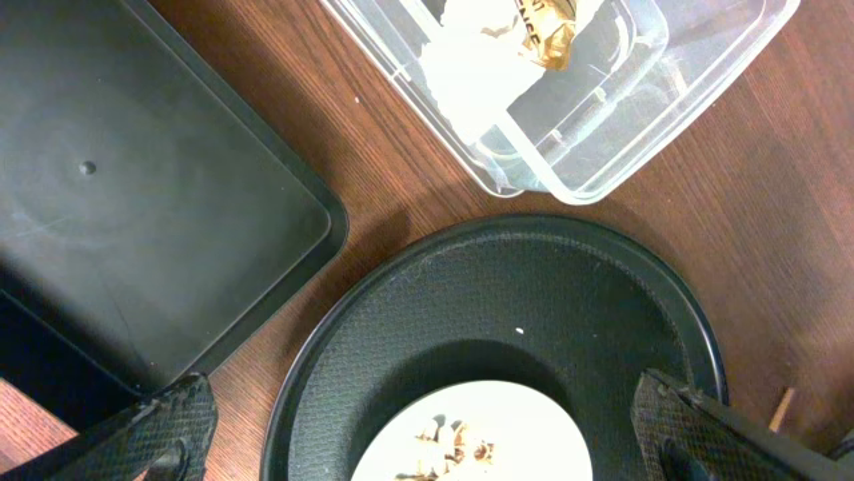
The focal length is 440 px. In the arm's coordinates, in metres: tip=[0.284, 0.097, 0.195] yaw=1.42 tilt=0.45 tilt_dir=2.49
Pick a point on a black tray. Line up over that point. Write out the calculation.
Black tray: at (526, 299)
Spot straight below the gripper: (357, 271)
Gap right in the image: about 0.125 m
Gap up in the image: about -0.023 m
Image right, in the arm's axes = (cos(yaw), sin(yaw)) = (cos(1.42), sin(1.42)) = (0.150, 0.989)
Image up, in the arm's axes = (-sin(yaw), cos(yaw)) = (-0.989, 0.150)
Move = gap right * image right + gap up * image up = 0.125 * (0.150, 0.989) + (-0.023) * (-0.989, 0.150) = (0.041, 0.120) m
New position = tip + move = (0.284, 0.097) + (0.041, 0.120) = (0.325, 0.217) m
Length of the move = sqrt(0.041^2 + 0.120^2) = 0.127 m
Lined up before the move (within 0.02 m)? 0.127 >= 0.02, so no
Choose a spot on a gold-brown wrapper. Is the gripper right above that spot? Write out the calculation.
Gold-brown wrapper: at (550, 52)
Spot straight below the gripper: (357, 271)
Gap right in the image: about 0.117 m
Gap up in the image: about 0.141 m
Image right, in the arm's axes = (cos(yaw), sin(yaw)) = (cos(1.42), sin(1.42)) = (0.150, 0.989)
Image up, in the arm's axes = (-sin(yaw), cos(yaw)) = (-0.989, 0.150)
Move = gap right * image right + gap up * image up = 0.117 * (0.150, 0.989) + 0.141 * (-0.989, 0.150) = (-0.122, 0.137) m
New position = tip + move = (0.284, 0.097) + (-0.122, 0.137) = (0.162, 0.234) m
Length of the move = sqrt((-0.122)^2 + 0.137^2) = 0.183 m
Lined up (within 0.02 m)? 0.183 >= 0.02, so no
